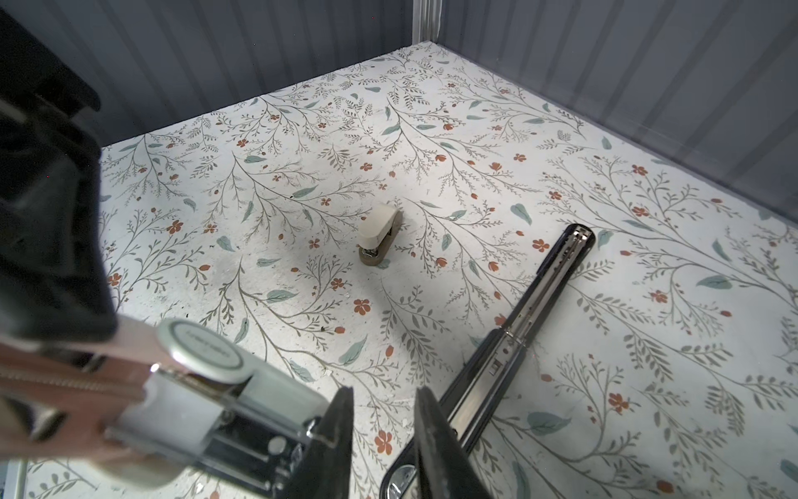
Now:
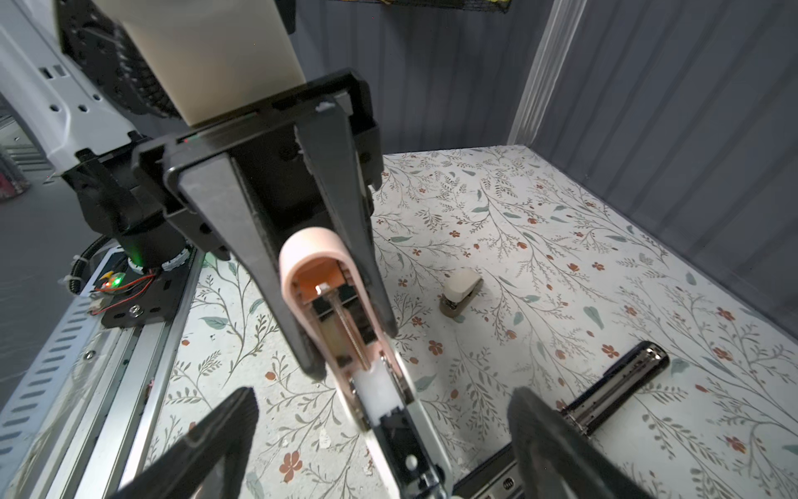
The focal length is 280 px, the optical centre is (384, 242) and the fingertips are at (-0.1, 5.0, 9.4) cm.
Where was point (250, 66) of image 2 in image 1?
out of view
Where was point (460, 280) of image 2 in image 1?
[374, 221]
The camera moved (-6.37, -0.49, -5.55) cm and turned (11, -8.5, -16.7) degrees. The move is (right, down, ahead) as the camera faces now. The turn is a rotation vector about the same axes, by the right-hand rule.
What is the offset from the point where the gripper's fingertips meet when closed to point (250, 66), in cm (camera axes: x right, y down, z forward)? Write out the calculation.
Same point in image 1: out of view, so can't triangulate
Estimated depth ≈ 10.9 cm
Right of the camera ≈ -5.2 cm
Down from the camera ≈ -6.4 cm
Offset = (right, down, depth) − fingertips = (-5.2, -6.4, 10.9) − (-0.1, 5.0, 9.4) = (-5.1, -11.4, 1.5) cm
Would the fingertips close on that exact spot? no
